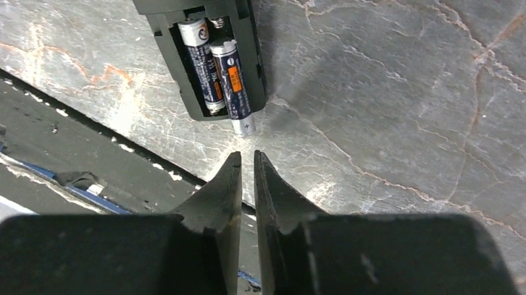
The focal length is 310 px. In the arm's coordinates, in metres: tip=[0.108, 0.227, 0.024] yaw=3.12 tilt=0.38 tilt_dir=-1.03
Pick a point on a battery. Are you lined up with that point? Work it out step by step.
Battery: at (193, 27)
Spot straight below the gripper: (254, 138)
Error right in the image: about -0.016 m
Error up in the image: about 0.064 m
Image right, in the arm's axes = (cos(yaw), sin(yaw)) = (cos(3.12), sin(3.12)) = (-1.000, 0.022)
Image up, in the arm's axes = (-sin(yaw), cos(yaw)) = (-0.022, -1.000)
Move = error right * image right + error up * image up = -0.016 * (-1.000, 0.022) + 0.064 * (-0.022, -1.000) = (0.015, -0.064) m
Target = tip + move = (0.108, 0.227) + (0.015, -0.064) = (0.123, 0.163) m
Length of the move = sqrt(0.015^2 + (-0.064)^2) = 0.066 m
Lined up (within 0.02 m)? 0.066 >= 0.02, so no
